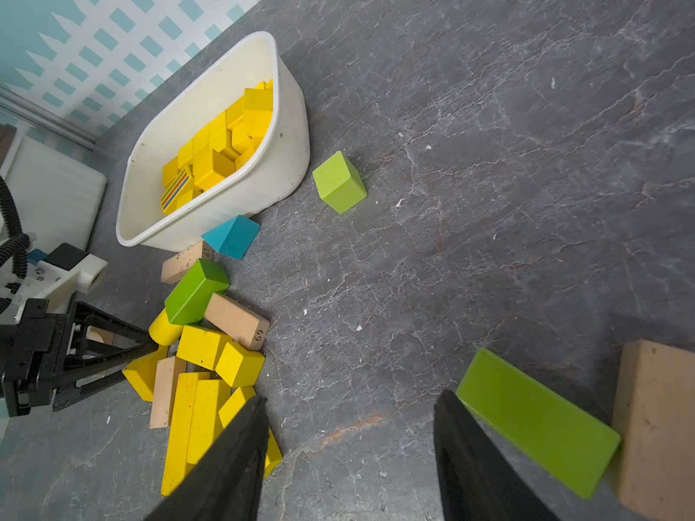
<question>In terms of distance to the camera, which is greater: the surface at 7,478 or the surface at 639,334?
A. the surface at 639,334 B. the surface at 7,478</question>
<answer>B.</answer>
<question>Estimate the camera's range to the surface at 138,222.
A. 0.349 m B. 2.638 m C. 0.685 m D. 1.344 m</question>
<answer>A.</answer>
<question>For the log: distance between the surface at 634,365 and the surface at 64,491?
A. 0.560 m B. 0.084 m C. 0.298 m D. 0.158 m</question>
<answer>A.</answer>
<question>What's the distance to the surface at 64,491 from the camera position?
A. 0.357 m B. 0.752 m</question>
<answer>A.</answer>
